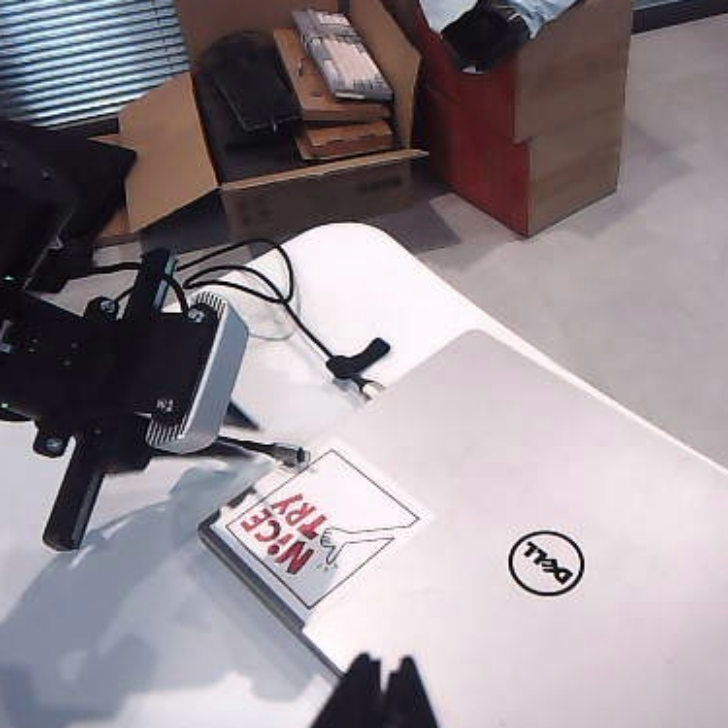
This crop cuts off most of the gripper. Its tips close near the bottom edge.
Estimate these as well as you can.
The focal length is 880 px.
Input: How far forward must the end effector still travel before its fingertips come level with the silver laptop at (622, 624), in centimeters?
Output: Estimated 24.3 centimeters.
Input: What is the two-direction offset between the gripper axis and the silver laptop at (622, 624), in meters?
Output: The alignment correction needed for the silver laptop at (622, 624) in the gripper's frame is 0.079 meters right and 0.264 meters down.
